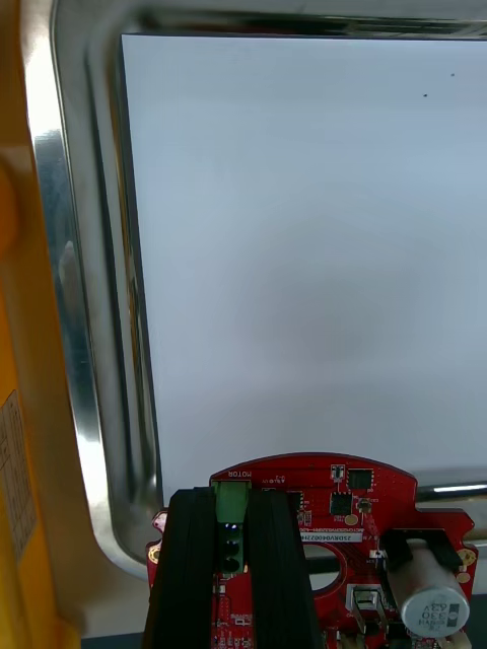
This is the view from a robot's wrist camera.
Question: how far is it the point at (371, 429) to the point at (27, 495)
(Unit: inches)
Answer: 6.7

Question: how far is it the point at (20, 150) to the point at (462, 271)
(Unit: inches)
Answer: 7.6

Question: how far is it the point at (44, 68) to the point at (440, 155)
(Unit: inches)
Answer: 6.0

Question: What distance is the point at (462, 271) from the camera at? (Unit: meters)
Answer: 0.183

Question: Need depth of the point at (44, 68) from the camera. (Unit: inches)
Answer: 4.7

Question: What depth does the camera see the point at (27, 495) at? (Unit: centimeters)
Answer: 18.5

